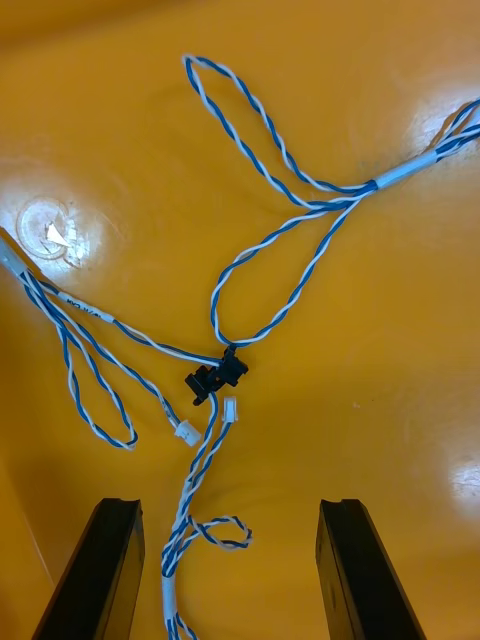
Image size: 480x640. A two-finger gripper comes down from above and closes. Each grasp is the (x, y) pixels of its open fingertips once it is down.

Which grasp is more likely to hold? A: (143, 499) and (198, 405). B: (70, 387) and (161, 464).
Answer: B

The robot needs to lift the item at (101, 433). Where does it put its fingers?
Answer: [[99, 450], [140, 395]]

